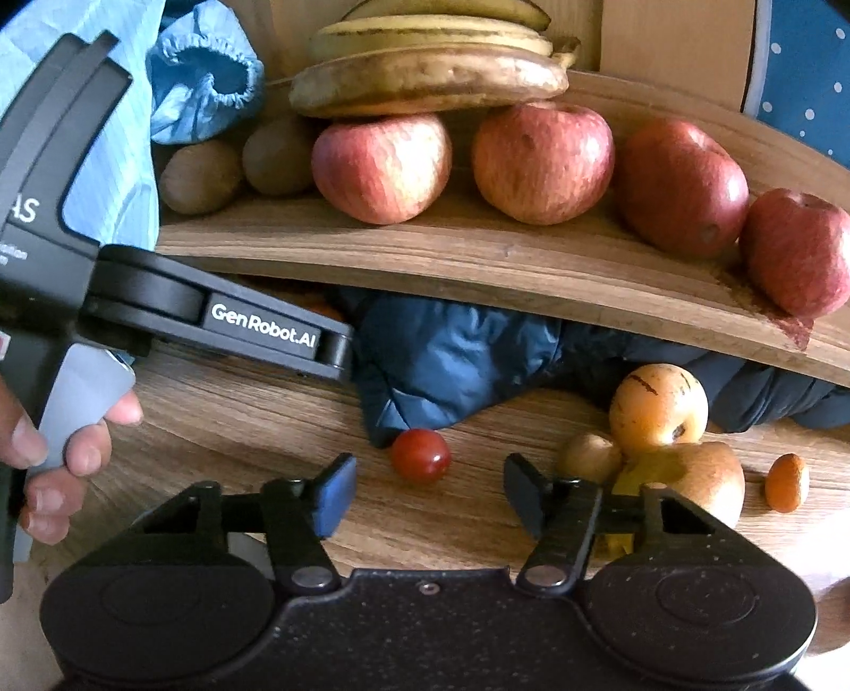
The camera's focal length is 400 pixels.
To reach the dark blue cloth seen at (x=432, y=363), which way would the pale round fruit seen at (x=659, y=406) need to slide across the image, right or left?
A. left B. right
Answer: A
hey, in this photo is the pale round fruit seen at (x=659, y=406) on the left or right side of the red cherry tomato seen at (x=420, y=454)?
A. right B. left
Answer: A
